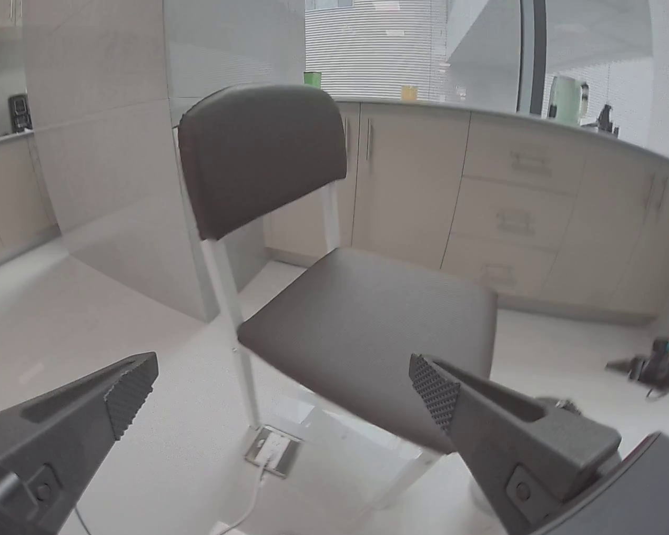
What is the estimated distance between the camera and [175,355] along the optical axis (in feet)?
2.691

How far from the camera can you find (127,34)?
427 mm

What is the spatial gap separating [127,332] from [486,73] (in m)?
1.899

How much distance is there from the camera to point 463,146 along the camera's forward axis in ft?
2.742

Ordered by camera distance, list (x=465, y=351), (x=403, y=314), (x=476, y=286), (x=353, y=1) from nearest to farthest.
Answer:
(x=465, y=351), (x=403, y=314), (x=476, y=286), (x=353, y=1)

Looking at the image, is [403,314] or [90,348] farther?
[90,348]

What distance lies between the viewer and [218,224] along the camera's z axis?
318mm

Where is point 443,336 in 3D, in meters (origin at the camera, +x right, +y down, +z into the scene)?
(0.171, 0.109, 0.425)

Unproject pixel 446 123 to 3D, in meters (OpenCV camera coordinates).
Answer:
(0.388, -0.456, 0.811)

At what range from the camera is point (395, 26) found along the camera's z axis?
3.368 ft

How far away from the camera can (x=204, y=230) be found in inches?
12.58

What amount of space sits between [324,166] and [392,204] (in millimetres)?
565

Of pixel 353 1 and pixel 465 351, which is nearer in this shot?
pixel 465 351

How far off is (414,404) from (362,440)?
46.5 cm

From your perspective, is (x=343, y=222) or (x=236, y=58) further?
(x=343, y=222)

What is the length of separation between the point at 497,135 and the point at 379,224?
1.742ft

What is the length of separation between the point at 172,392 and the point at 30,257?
5.018 feet

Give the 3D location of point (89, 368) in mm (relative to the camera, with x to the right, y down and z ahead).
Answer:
(-803, 388, 681)

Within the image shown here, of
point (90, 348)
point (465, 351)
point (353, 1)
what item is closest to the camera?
point (465, 351)

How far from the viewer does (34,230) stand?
117.0 cm

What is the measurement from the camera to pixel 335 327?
1.429ft

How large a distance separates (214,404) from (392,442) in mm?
501

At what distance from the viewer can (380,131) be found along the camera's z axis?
2.887ft
